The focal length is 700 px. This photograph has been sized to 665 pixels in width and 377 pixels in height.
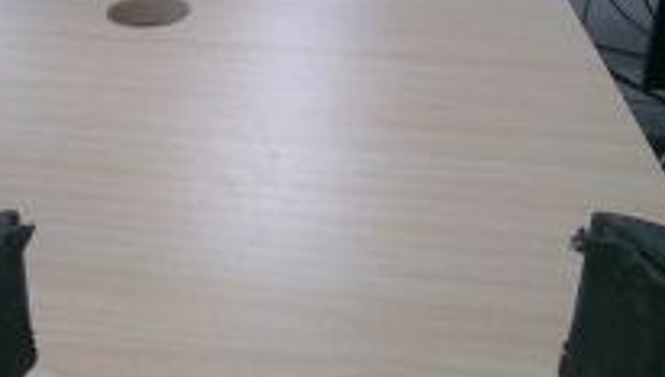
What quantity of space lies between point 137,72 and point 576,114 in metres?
0.21

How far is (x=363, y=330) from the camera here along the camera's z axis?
0.22 m

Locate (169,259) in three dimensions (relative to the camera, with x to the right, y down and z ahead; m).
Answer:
(-0.057, 0.025, 0.239)

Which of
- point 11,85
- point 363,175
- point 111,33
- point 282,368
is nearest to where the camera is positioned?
point 282,368

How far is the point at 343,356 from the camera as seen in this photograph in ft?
0.69

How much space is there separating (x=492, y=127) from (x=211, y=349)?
0.17 m

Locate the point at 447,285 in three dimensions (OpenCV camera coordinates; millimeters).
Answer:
(37, 32, 237)

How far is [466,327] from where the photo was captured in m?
0.22

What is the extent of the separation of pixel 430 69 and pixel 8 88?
8.32 inches

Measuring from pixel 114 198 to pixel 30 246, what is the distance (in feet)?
0.13

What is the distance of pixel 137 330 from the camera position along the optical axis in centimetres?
21.1

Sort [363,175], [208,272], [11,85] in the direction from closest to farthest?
1. [208,272]
2. [363,175]
3. [11,85]

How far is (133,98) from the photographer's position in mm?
327

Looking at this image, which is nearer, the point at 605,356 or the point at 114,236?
the point at 605,356

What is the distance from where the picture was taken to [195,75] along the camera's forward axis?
348 mm

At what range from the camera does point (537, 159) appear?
302 millimetres

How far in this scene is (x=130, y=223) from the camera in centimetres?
25.2

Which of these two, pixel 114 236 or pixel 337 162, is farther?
pixel 337 162

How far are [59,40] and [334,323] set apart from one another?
0.813ft

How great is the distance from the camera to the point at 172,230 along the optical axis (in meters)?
0.25

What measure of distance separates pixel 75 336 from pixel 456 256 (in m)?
0.13

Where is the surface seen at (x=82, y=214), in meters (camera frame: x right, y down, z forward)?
(-0.094, 0.010, 0.255)
